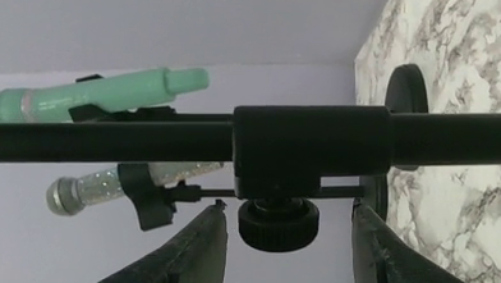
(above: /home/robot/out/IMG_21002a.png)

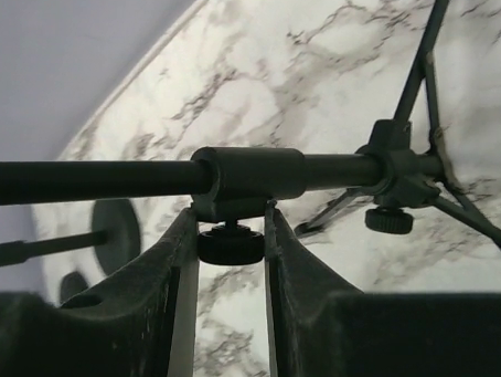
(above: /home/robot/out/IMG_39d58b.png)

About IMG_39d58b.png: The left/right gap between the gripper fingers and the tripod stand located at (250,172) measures 0.5 cm right.
